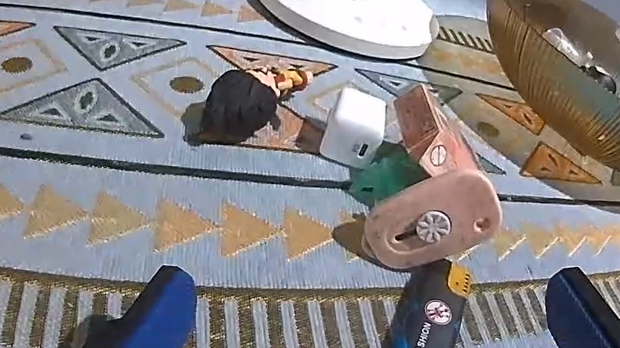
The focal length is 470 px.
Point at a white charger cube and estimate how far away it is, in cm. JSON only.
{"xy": [354, 128], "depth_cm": 22.3}
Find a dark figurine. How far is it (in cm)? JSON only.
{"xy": [241, 103], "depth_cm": 20.6}
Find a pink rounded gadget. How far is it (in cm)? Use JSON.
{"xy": [433, 228], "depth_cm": 18.5}
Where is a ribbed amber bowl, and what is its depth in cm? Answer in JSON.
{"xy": [603, 88], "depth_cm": 26.1}
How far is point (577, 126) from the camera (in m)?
0.295
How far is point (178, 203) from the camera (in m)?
0.180
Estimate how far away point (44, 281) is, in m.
0.130
